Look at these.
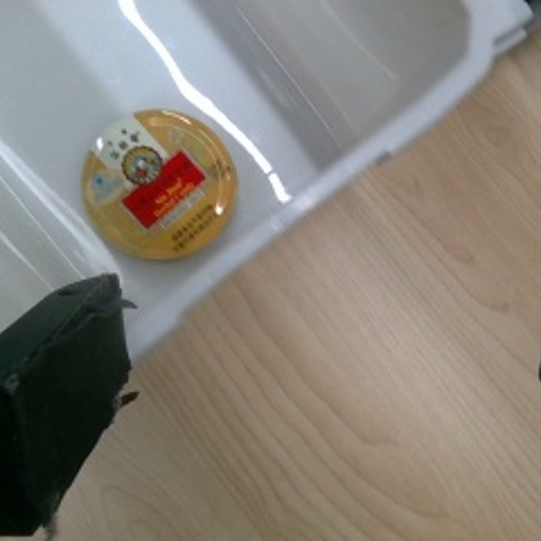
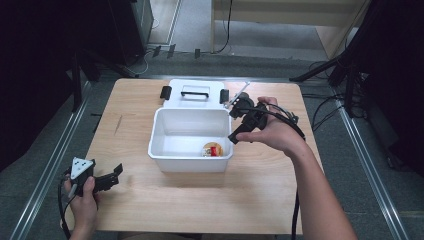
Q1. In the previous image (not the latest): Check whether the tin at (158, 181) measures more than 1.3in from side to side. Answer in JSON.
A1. {"estimate": true}

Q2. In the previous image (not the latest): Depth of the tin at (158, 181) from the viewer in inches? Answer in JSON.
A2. {"estimate_in": 9}

